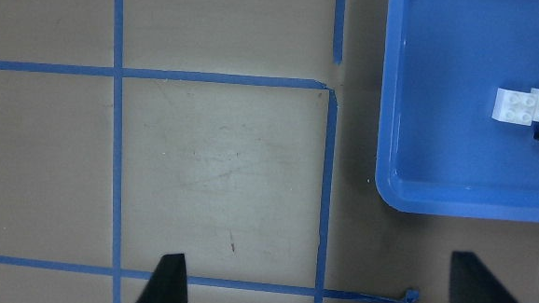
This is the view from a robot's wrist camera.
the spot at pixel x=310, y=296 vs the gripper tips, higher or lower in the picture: lower
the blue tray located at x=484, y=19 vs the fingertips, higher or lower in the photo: higher
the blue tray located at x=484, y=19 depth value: 17.4 inches
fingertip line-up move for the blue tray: 7.4 inches right and 4.3 inches up
